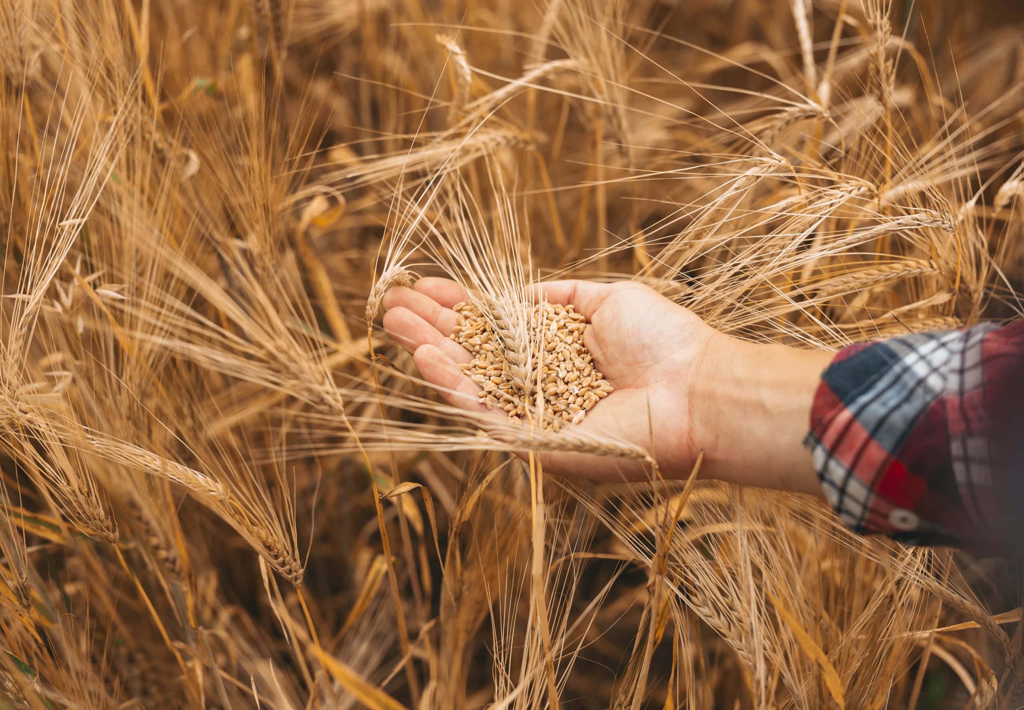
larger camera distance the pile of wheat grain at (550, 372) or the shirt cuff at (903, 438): pile of wheat grain
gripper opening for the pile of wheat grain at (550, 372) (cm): 7.2
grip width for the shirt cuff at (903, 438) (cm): 9.3
